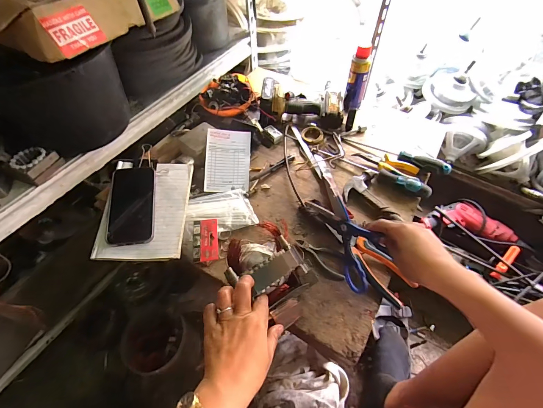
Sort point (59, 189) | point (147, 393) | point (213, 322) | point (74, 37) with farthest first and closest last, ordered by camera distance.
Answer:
point (147, 393) → point (59, 189) → point (74, 37) → point (213, 322)

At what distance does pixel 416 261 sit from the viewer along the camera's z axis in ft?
1.254

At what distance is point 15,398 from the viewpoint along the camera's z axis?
0.694m

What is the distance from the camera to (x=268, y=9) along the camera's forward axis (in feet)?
3.138

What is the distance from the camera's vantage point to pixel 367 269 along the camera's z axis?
520 millimetres

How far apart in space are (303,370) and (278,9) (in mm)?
1052

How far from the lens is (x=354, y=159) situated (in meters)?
0.696

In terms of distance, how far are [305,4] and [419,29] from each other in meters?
0.431

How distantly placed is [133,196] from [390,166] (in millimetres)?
756

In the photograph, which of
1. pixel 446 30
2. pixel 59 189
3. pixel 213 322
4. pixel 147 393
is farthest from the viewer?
pixel 446 30

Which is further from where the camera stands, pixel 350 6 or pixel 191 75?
pixel 350 6

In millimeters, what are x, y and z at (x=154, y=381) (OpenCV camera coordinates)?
(-290, 440, 716)

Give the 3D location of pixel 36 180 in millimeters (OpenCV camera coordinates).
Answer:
(-431, -43, 530)

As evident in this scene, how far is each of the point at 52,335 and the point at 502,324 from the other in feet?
3.100

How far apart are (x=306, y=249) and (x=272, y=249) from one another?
117mm

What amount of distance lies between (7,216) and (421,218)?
3.147 ft

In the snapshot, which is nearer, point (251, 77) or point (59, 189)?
point (59, 189)

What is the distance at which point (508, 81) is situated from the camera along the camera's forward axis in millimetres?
799

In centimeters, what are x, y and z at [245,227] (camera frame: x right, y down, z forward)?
(-5.5, 4.9, 59.9)

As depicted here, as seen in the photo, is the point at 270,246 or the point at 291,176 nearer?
the point at 270,246

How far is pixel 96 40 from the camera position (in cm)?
45.8

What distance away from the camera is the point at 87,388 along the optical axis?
0.713 m

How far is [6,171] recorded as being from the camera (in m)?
0.538
